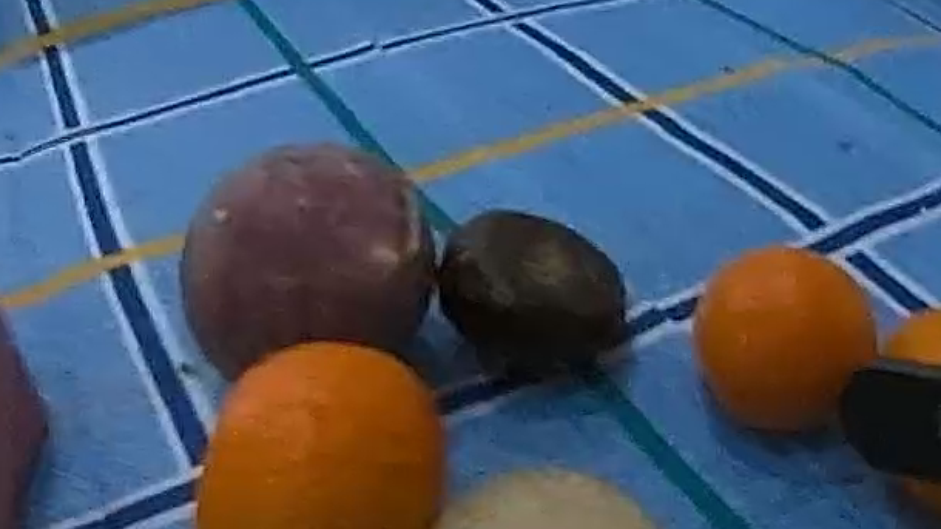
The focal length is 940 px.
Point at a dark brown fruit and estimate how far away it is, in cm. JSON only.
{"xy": [537, 295], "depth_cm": 18.0}
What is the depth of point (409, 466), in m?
0.131
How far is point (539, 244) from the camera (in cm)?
18.7
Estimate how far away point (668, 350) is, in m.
0.196
